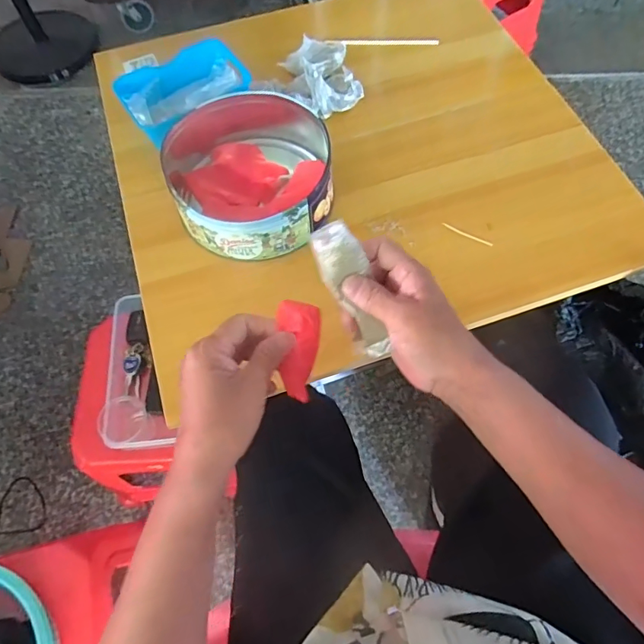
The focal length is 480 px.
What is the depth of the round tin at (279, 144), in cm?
55.6
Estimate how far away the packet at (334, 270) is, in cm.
36.8
